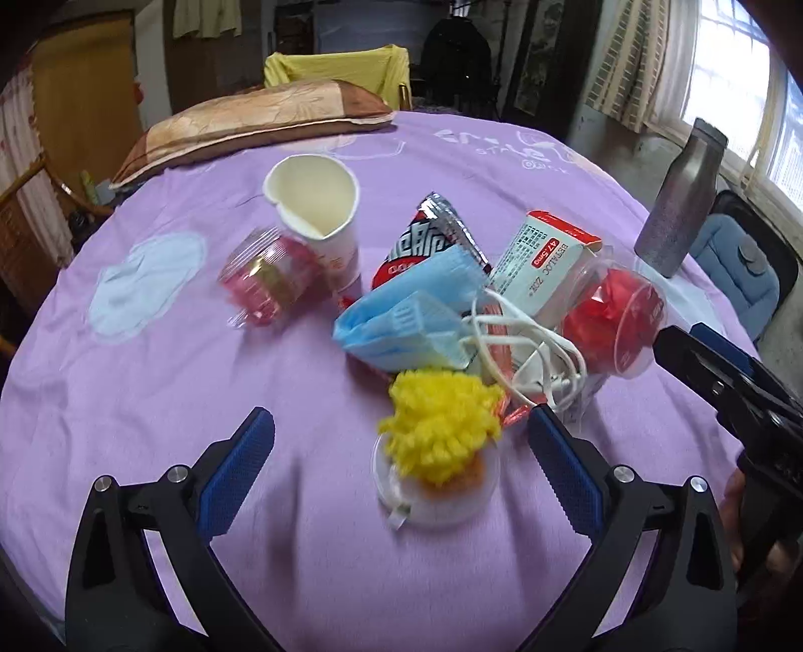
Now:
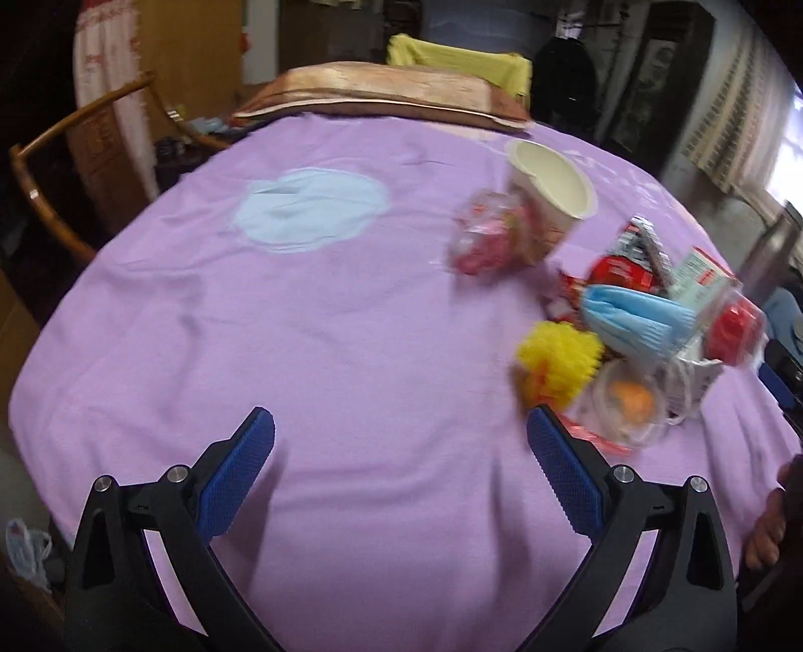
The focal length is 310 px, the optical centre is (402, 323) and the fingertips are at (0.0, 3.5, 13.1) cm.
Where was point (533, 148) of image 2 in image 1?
[287, 169]
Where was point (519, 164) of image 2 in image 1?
[267, 193]
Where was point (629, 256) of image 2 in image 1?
[416, 253]
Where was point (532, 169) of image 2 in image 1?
[277, 195]
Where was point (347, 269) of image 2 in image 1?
[156, 349]
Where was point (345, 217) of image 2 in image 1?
[163, 291]
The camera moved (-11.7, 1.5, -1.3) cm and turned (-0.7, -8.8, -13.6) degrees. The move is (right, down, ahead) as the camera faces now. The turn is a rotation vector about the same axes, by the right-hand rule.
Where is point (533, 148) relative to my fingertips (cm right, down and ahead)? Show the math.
In image 1: (287, 169)
Lens distortion: too large to triangulate
Depth by eye ≈ 20.0 cm
Right of the camera ≈ 10.4 cm
Down from the camera ≈ -13.8 cm
Offset = (right, down, depth) - fingertips = (10.4, -13.8, 20.0) - (0.0, 3.5, 13.1) = (10.4, -17.3, 6.9) cm
Would the fingertips close on that exact spot? no
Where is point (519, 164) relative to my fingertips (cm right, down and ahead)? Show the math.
In image 1: (267, 193)
Lens distortion: too large to triangulate
Depth by eye ≈ 18.4 cm
Right of the camera ≈ 8.1 cm
Down from the camera ≈ -11.0 cm
Offset = (right, down, depth) - fingertips = (8.1, -11.0, 18.4) - (0.0, 3.5, 13.1) = (8.1, -14.5, 5.3) cm
Would the fingertips close on that exact spot? no
